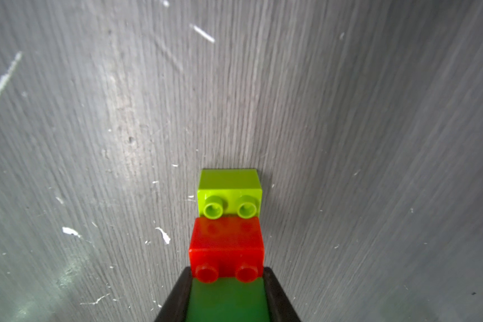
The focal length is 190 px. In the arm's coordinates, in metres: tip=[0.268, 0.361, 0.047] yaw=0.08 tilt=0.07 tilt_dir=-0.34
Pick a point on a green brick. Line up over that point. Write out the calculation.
Green brick: at (227, 308)
Where the gripper would land: (231, 223)
Error right in the image: about -0.004 m
Error up in the image: about 0.013 m, ignoring height (the point only appears below the landing spot because of the viewpoint)
Image right, in the arm's axes = (cos(yaw), sin(yaw)) = (cos(0.08), sin(0.08)) = (0.997, 0.080)
Image up, in the arm's axes = (-sin(yaw), cos(yaw)) = (-0.080, 0.997)
Move = error right * image right + error up * image up = -0.004 * (0.997, 0.080) + 0.013 * (-0.080, 0.997) = (-0.005, 0.013) m
New position = tip + move = (0.268, 0.361) + (-0.005, 0.013) = (0.263, 0.374) m
Length of the move = sqrt((-0.005)^2 + 0.013^2) = 0.014 m
Lined up before moving (within 0.02 m)? 0.014 < 0.02, so yes
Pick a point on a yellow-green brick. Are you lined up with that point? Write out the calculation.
Yellow-green brick: at (228, 186)
Where the gripper would land: (231, 223)
Error right in the image: about -0.002 m
Error up in the image: about 0.040 m
Image right, in the arm's axes = (cos(yaw), sin(yaw)) = (cos(0.08), sin(0.08)) = (0.997, 0.080)
Image up, in the arm's axes = (-sin(yaw), cos(yaw)) = (-0.080, 0.997)
Move = error right * image right + error up * image up = -0.002 * (0.997, 0.080) + 0.040 * (-0.080, 0.997) = (-0.005, 0.040) m
New position = tip + move = (0.268, 0.361) + (-0.005, 0.040) = (0.263, 0.401) m
Length of the move = sqrt((-0.005)^2 + 0.040^2) = 0.040 m
Lined up (within 0.02 m)? 0.040 >= 0.02, so no
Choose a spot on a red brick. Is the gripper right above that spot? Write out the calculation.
Red brick: at (226, 246)
Where the gripper would land: (231, 223)
Error right in the image: about -0.004 m
Error up in the image: about 0.027 m, ignoring height (the point only appears below the landing spot because of the viewpoint)
Image right, in the arm's axes = (cos(yaw), sin(yaw)) = (cos(0.08), sin(0.08)) = (0.997, 0.080)
Image up, in the arm's axes = (-sin(yaw), cos(yaw)) = (-0.080, 0.997)
Move = error right * image right + error up * image up = -0.004 * (0.997, 0.080) + 0.027 * (-0.080, 0.997) = (-0.006, 0.027) m
New position = tip + move = (0.268, 0.361) + (-0.006, 0.027) = (0.262, 0.388) m
Length of the move = sqrt((-0.006)^2 + 0.027^2) = 0.028 m
Lined up (within 0.02 m)? 0.028 >= 0.02, so no
